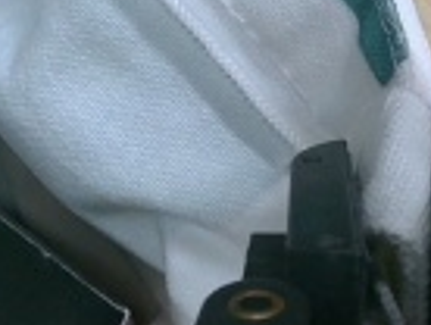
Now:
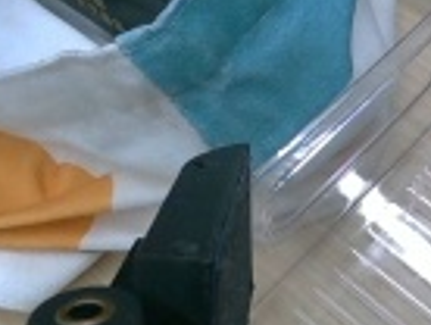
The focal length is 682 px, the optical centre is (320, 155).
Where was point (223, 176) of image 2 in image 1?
on the gripper
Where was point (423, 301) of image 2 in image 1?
out of view
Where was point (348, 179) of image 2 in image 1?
out of view
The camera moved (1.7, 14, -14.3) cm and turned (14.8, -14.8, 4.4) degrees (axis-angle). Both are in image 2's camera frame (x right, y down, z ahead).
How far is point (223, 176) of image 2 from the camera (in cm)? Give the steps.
Same point in image 1: it moves with the camera, so can't triangulate
Depth by eye ≈ 9.3 cm
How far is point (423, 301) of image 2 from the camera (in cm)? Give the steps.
Same point in image 1: out of view, so can't triangulate
Depth by eye ≈ 23.8 cm
